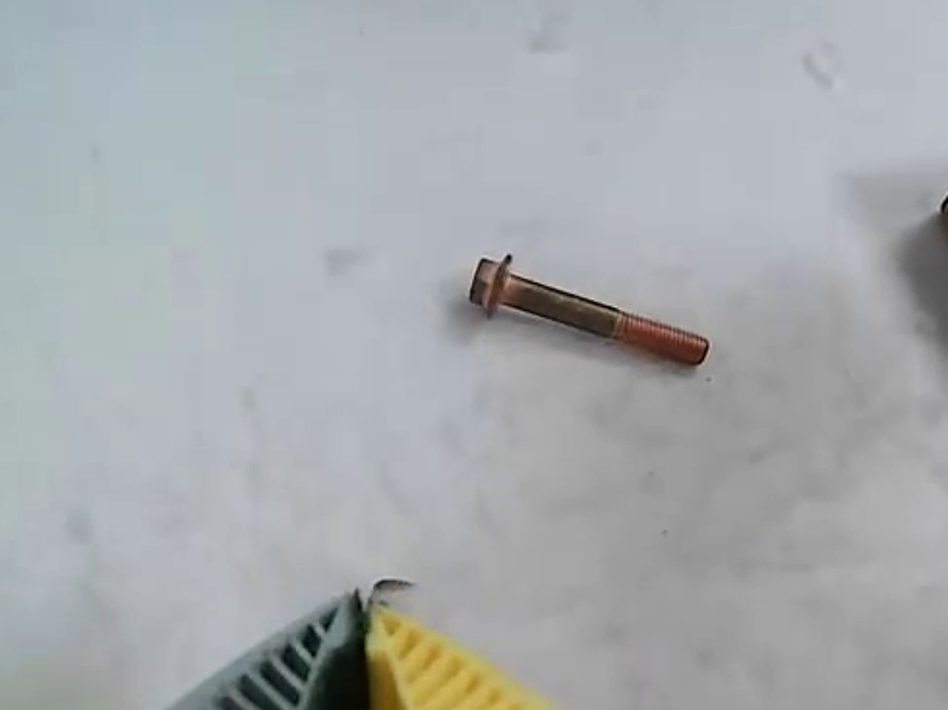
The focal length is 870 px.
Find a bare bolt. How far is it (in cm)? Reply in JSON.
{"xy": [585, 316], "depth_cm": 25.3}
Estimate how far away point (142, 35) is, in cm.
32.9
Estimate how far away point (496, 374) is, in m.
0.251
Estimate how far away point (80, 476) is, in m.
0.228
